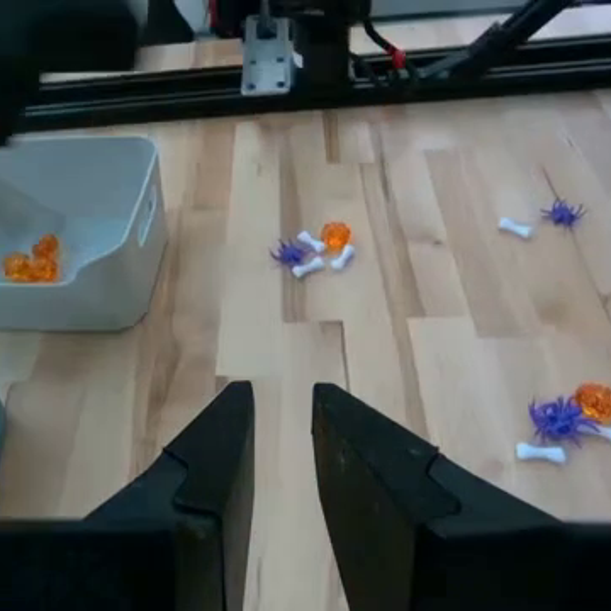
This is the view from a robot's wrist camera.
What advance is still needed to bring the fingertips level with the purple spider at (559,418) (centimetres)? 18.0 cm
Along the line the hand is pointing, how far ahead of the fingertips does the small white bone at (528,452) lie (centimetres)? 16.6 cm
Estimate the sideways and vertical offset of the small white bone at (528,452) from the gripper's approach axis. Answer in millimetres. right 155 mm, then down 125 mm
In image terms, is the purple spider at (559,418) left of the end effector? no
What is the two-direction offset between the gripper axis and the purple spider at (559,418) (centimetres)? right 17.7 cm, then down 11.1 cm
